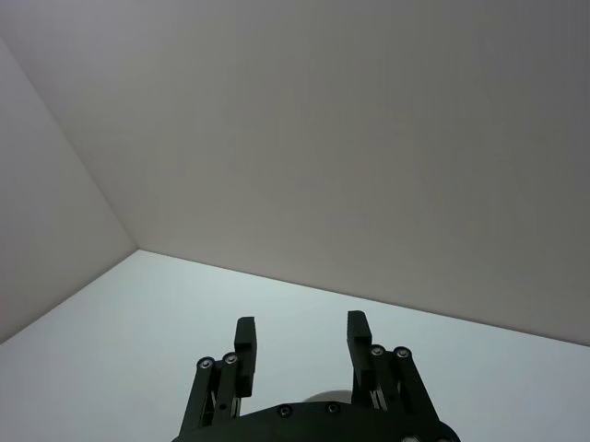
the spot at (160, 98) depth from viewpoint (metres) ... 0.510
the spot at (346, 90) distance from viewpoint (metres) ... 0.334
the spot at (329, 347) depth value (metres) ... 0.440
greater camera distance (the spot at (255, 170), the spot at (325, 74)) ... spot at (255, 170)
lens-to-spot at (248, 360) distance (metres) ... 0.158
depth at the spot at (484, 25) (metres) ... 0.241
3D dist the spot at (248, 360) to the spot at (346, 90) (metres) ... 0.263
